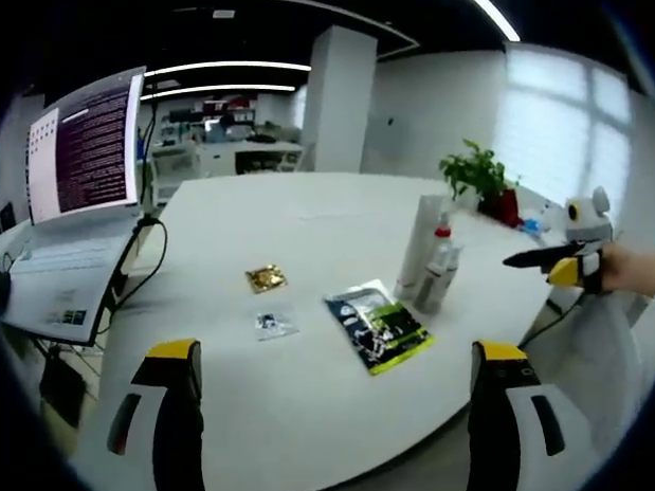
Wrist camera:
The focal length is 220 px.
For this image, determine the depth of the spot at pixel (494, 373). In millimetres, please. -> 58 mm
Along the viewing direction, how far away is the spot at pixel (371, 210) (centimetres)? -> 77.2 cm
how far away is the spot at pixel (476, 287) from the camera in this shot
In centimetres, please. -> 41.9 cm
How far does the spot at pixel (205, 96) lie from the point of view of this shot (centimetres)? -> 424.7 cm
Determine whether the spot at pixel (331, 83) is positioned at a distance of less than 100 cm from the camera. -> no
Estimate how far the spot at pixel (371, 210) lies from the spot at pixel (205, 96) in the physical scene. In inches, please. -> 240.0 in
